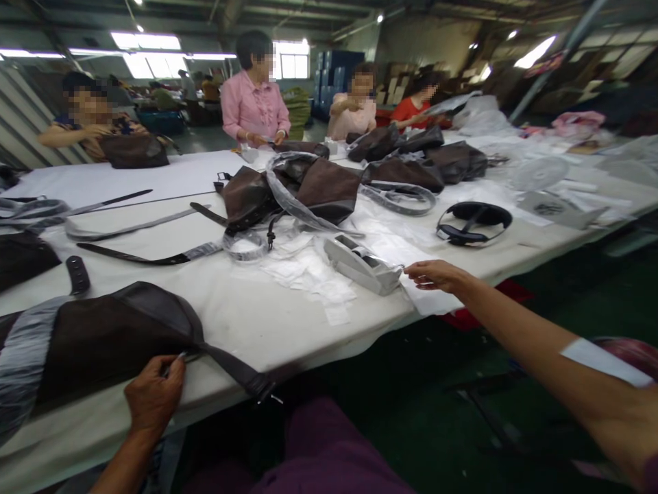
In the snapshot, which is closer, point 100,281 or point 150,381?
point 150,381

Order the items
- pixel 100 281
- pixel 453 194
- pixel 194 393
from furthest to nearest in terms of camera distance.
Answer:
pixel 453 194
pixel 100 281
pixel 194 393

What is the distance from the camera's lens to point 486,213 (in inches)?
30.62

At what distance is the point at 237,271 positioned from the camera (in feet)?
1.823

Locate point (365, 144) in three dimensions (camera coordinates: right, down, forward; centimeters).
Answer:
(21.0, -80.4, 132.3)

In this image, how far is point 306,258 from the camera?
0.607 meters

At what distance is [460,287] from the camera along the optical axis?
0.382m

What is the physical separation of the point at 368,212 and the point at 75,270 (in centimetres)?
95.8

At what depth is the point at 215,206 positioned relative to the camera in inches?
32.92

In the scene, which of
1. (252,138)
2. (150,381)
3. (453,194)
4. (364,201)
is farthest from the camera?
(252,138)

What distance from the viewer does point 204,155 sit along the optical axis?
4.500ft

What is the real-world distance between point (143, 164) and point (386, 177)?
4.237 ft

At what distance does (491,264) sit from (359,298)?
0.426 metres

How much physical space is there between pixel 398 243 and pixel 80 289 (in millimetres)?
879

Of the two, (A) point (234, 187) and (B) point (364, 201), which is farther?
(B) point (364, 201)

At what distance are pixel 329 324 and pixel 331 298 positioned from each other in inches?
3.12

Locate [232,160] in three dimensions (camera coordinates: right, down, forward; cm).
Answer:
(-62.5, -73.6, 133.1)

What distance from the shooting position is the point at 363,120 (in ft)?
5.966

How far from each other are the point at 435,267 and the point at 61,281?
904 mm

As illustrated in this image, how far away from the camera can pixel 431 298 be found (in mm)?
532

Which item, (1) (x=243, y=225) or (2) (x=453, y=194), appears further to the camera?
(2) (x=453, y=194)

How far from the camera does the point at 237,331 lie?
16.56 inches

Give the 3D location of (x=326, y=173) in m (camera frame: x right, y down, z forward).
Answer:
(-0.010, -0.325, 0.727)
